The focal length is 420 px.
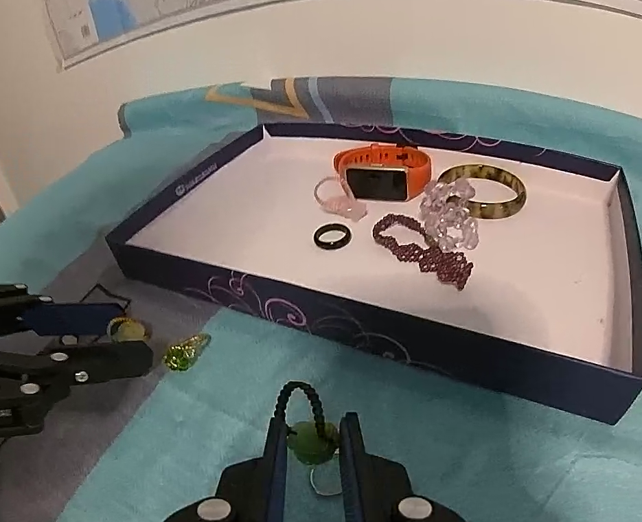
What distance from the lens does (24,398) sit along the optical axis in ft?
0.38

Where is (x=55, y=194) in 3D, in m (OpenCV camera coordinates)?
(-0.324, -0.095, 0.442)

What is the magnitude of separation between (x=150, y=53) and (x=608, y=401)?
24.92 inches

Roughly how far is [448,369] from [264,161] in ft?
0.86

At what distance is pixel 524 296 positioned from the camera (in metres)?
0.19

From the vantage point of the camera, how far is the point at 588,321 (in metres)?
0.17

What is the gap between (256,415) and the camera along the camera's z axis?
0.17m

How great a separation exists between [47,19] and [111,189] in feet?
1.66

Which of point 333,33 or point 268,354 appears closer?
point 268,354

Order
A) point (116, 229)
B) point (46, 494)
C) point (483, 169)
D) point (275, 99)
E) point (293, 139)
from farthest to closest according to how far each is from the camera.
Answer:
point (275, 99), point (293, 139), point (483, 169), point (116, 229), point (46, 494)

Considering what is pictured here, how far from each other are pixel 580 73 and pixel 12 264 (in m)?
0.54

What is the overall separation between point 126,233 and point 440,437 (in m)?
0.23

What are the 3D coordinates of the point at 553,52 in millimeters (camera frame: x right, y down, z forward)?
(199, -189, 294)

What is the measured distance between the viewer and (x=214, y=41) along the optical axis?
46.3cm

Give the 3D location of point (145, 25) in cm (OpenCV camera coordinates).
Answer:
(-23.8, -34.2, 49.0)

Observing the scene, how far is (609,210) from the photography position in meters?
0.24

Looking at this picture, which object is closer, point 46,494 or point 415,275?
point 46,494

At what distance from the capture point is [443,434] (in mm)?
146

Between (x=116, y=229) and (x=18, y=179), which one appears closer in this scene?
(x=116, y=229)

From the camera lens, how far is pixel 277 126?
0.36 metres

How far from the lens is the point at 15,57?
26.78 inches

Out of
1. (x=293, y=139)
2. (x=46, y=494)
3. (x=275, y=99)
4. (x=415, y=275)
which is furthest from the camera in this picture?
(x=275, y=99)

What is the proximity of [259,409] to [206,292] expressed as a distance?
0.08 metres
